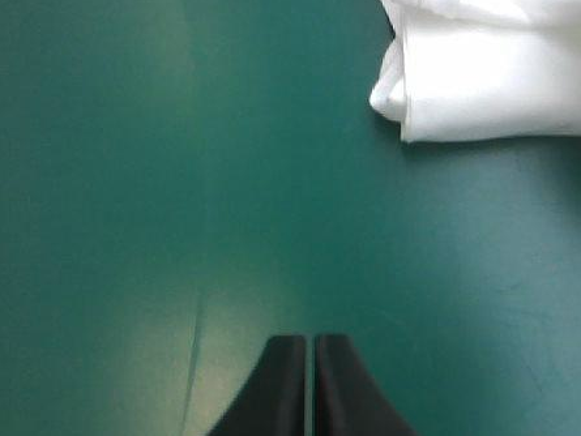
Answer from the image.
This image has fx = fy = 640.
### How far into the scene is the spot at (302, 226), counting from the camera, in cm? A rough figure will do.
36

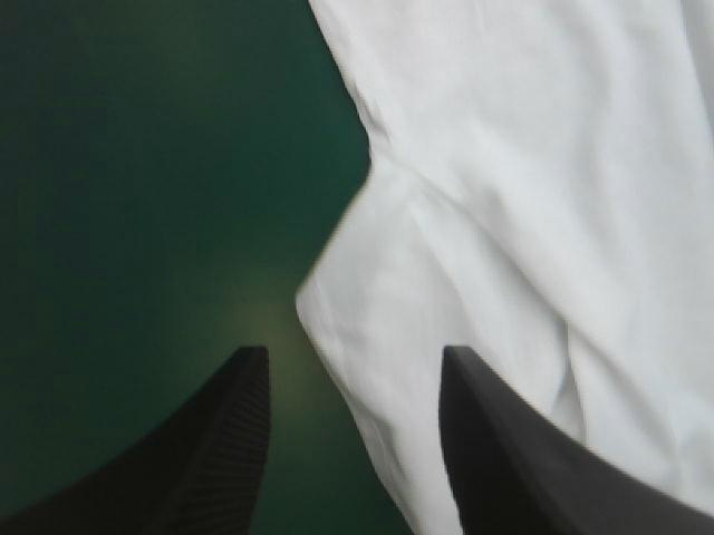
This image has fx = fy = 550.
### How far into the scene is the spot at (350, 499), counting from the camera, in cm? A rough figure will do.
29

